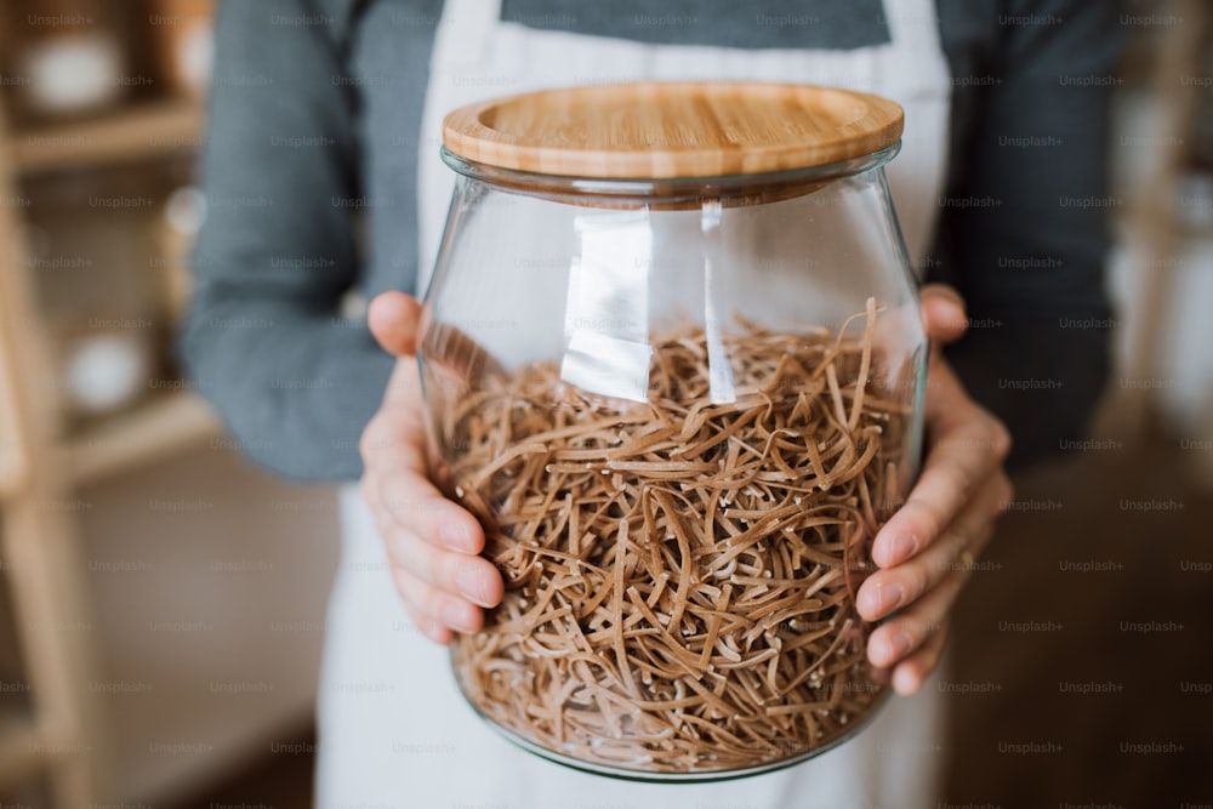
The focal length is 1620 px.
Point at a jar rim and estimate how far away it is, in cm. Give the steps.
Location: (668, 186)
Opposite edges: (450, 167), (894, 157)
Size in pixels = sqrt((894 - 450)**2 + (167 - 157)**2) = 444 px
True size ~ 12.8 cm
Depth = focal length * true size / size in pixels = 1620 * 12.8 / 444 = 46.7 cm
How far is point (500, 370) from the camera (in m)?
0.54
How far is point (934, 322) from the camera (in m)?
0.55
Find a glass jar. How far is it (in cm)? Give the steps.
Location: (676, 412)
Opposite edges: (676, 776), (681, 83)
Size in pixels = sqrt((681 - 676)**2 + (776 - 83)**2) = 693 px
True size ~ 21.2 cm
Depth = focal length * true size / size in pixels = 1620 * 21.2 / 693 = 49.6 cm
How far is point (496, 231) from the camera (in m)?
0.53
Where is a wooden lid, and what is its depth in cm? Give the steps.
Location: (672, 130)
Opposite edges: (443, 134), (901, 123)
Size in pixels = sqrt((901 - 443)**2 + (134 - 123)**2) = 458 px
True size ~ 13.6 cm
Depth = focal length * true size / size in pixels = 1620 * 13.6 / 458 = 48.1 cm
